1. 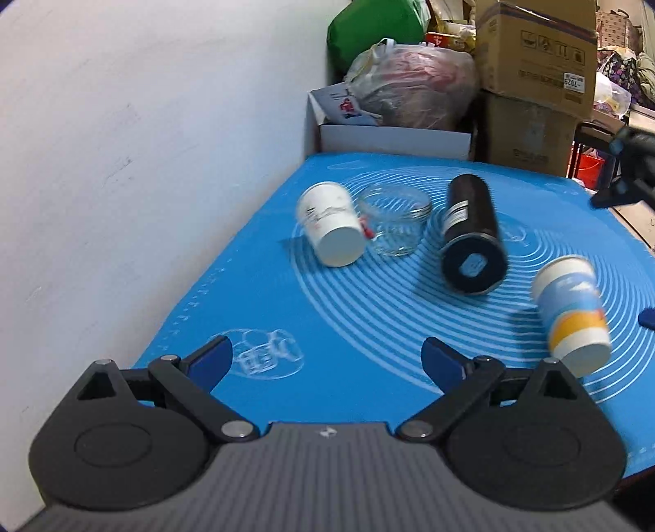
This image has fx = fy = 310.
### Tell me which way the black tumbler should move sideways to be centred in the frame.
Left

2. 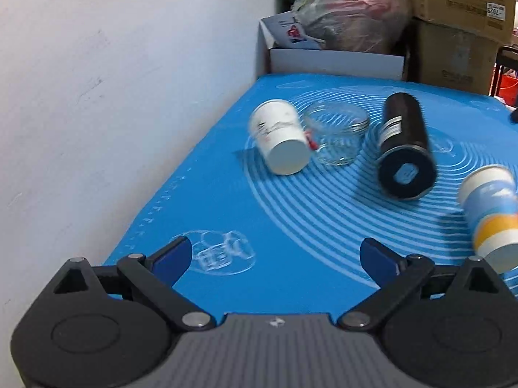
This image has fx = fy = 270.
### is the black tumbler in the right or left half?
Right

